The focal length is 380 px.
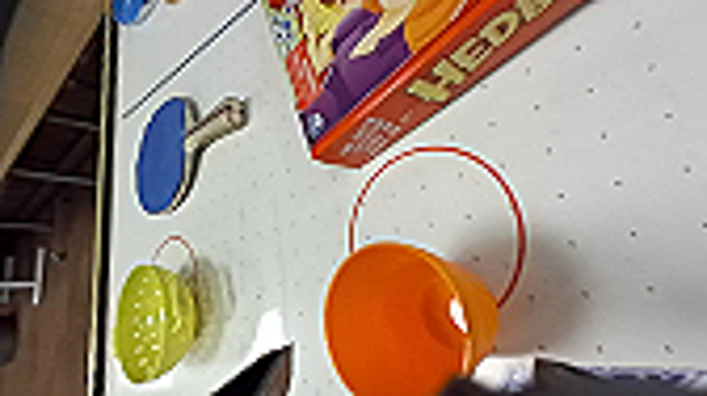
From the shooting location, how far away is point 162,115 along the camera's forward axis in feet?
1.674

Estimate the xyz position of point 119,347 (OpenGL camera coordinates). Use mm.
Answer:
(-251, -162, -410)

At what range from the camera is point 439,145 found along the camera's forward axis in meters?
0.248

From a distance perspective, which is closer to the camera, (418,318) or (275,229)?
(418,318)

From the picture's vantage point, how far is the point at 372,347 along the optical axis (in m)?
0.203

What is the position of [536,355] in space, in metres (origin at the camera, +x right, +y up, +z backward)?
(0.096, -0.082, -0.198)

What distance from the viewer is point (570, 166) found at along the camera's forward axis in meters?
0.197

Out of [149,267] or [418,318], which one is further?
[149,267]

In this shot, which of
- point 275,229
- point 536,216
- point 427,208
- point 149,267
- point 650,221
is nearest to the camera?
point 650,221

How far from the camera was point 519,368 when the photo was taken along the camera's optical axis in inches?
7.93

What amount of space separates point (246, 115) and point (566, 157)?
0.307 metres

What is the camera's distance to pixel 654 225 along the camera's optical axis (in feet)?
0.565

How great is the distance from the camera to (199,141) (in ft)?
1.390

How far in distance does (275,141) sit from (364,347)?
22.5 cm

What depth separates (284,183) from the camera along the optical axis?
1.138 feet

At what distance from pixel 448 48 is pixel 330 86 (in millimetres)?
82

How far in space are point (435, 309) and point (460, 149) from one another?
101 mm

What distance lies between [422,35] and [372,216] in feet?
0.421

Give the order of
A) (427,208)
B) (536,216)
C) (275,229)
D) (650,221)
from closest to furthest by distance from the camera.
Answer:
(650,221)
(536,216)
(427,208)
(275,229)

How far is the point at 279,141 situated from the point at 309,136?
0.109 m

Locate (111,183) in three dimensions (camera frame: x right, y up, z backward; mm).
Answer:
(-399, 24, -628)

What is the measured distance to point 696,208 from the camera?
0.536 feet

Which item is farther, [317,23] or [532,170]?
[317,23]
